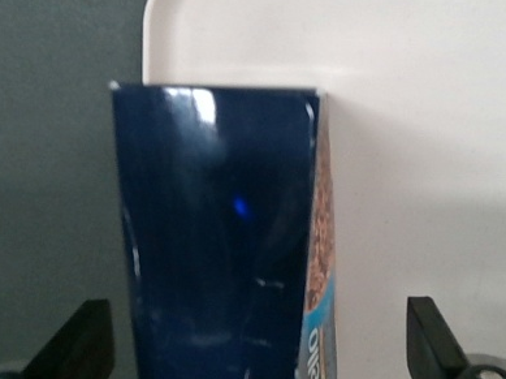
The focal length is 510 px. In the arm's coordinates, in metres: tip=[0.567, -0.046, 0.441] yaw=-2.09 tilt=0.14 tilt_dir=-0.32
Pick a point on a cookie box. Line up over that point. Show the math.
Cookie box: at (220, 248)
Going straight down, the gripper lands at: (254, 298)
Error right in the image ≈ -0.006 m
Error up in the image ≈ 0.023 m
Image right, in the arm's axes = (cos(yaw), sin(yaw)) = (cos(-2.09), sin(-2.09)) = (-0.496, -0.868)
Image up, in the arm's axes = (-sin(yaw), cos(yaw)) = (0.868, -0.496)
Move = error right * image right + error up * image up = -0.006 * (-0.496, -0.868) + 0.023 * (0.868, -0.496) = (0.023, -0.006) m
Target = tip + move = (0.567, -0.046) + (0.023, -0.006) = (0.590, -0.052) m
Length of the move = sqrt(0.023^2 + (-0.006)^2) = 0.024 m
Lined up before moving (within 0.02 m)? 0.024 >= 0.02, so no
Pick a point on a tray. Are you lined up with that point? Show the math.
Tray: at (497, 104)
Going straight down, the gripper lands at: (254, 298)
Error right in the image ≈ 0.090 m
Error up in the image ≈ 0.063 m
Image right, in the arm's axes = (cos(yaw), sin(yaw)) = (cos(-2.09), sin(-2.09)) = (-0.496, -0.868)
Image up, in the arm's axes = (-sin(yaw), cos(yaw)) = (0.868, -0.496)
Move = error right * image right + error up * image up = 0.090 * (-0.496, -0.868) + 0.063 * (0.868, -0.496) = (0.010, -0.109) m
Target = tip + move = (0.567, -0.046) + (0.010, -0.109) = (0.577, -0.155) m
Length of the move = sqrt(0.010^2 + (-0.109)^2) = 0.109 m
Lined up (within 0.02 m)? 0.109 >= 0.02, so no
